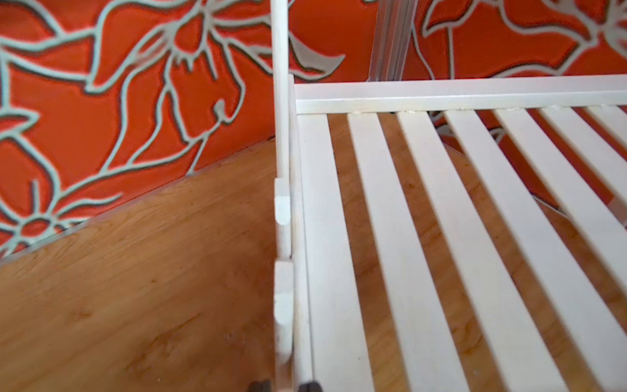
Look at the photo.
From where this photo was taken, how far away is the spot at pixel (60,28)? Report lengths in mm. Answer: 260 millimetres
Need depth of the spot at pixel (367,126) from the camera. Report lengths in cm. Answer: 21.6 centimetres
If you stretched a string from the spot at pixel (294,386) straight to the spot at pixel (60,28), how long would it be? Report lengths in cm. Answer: 30.0 centimetres
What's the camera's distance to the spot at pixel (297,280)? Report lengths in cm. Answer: 13.9 centimetres
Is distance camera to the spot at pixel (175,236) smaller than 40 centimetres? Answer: yes
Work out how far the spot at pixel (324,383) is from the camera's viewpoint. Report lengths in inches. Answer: 4.7 inches
